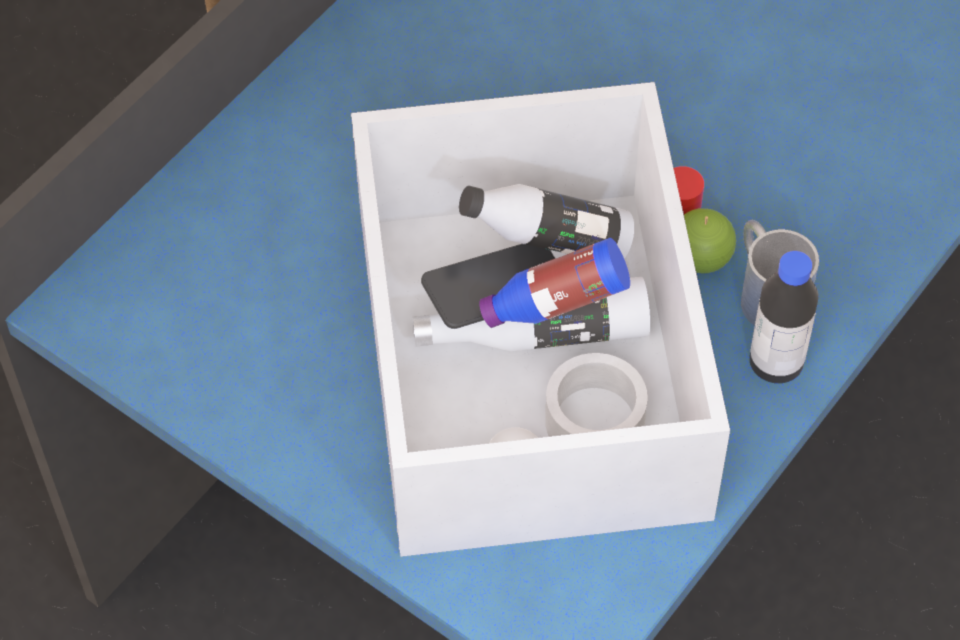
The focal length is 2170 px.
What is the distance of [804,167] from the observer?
2.297 meters

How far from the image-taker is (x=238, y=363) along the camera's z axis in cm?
216.9

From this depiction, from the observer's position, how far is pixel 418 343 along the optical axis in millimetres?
2140

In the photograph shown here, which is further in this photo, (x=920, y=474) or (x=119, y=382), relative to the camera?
(x=920, y=474)

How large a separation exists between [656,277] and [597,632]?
1.242 ft

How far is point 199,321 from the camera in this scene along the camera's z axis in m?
2.196

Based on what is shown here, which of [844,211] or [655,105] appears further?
[844,211]

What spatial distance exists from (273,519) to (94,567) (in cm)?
25.2

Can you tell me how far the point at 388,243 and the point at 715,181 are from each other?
0.352 metres

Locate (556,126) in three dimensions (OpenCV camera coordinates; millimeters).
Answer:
(76, -192, 2160)

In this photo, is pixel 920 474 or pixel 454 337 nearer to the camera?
pixel 454 337

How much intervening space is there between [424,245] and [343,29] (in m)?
0.309

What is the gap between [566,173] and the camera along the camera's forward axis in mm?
2227

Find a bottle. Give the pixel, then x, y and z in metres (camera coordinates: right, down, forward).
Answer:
[547, 218], at (0.065, -0.098, 2.105)

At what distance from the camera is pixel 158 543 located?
9.160 ft

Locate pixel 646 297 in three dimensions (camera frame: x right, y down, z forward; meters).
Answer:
(0.164, -0.022, 2.134)

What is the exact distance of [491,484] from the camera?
1955 millimetres

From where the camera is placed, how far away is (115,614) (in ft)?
8.982
